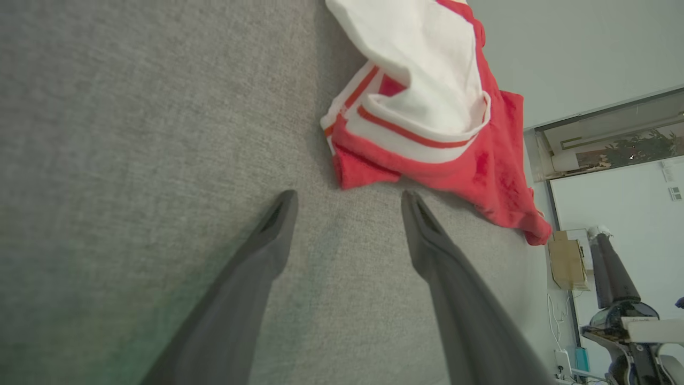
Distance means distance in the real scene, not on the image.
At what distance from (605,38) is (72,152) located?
3.653 feet

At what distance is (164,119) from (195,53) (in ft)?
0.088

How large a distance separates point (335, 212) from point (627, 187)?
402.7cm

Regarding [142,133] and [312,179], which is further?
[312,179]

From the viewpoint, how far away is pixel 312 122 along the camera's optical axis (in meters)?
0.122

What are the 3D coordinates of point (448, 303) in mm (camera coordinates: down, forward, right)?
(31, 67, 27)

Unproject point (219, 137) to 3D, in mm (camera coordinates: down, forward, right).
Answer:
(-17, 92, -43)

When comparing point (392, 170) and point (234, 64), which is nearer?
point (234, 64)

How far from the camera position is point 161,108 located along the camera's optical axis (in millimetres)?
80

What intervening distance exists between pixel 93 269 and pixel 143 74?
5.8 cm

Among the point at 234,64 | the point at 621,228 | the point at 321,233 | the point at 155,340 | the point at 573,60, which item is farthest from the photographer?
the point at 621,228

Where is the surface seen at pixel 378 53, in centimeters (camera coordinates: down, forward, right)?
(-5.6, 11.1, 1.6)

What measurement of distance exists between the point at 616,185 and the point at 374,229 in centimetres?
400.2

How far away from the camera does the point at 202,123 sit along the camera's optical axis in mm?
89

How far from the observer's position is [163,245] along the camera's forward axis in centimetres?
7.8

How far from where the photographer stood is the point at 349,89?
0.122 meters

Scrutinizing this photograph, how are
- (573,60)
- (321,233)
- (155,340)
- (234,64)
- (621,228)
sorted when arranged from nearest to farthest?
(155,340) → (234,64) → (321,233) → (573,60) → (621,228)

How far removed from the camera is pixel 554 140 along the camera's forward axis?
3649 mm

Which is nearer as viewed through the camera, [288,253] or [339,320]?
[288,253]

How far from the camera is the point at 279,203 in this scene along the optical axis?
0.322 ft

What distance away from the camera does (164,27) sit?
8.3 cm

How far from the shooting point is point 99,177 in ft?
0.227

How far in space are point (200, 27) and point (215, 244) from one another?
0.252 ft
